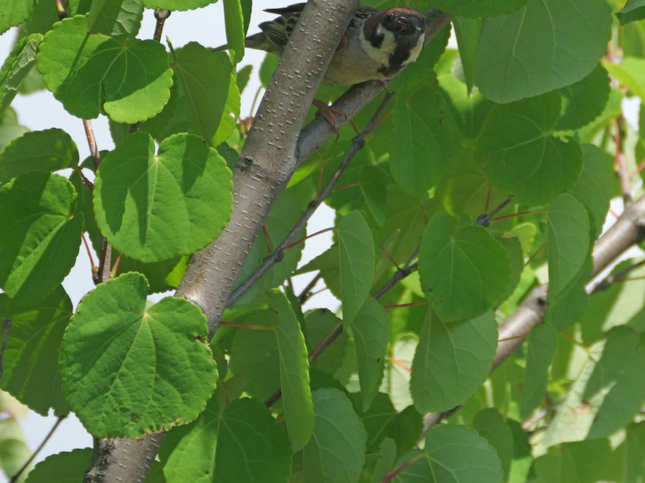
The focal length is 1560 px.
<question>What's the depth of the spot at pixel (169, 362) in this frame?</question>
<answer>0.787 m.</answer>
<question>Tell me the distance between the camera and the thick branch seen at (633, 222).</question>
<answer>1.073 m.</answer>
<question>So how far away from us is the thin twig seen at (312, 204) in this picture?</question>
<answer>0.869 m.</answer>
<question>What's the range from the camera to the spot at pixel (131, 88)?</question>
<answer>0.798 m.</answer>
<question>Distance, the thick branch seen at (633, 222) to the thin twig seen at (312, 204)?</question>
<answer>0.285 m.</answer>
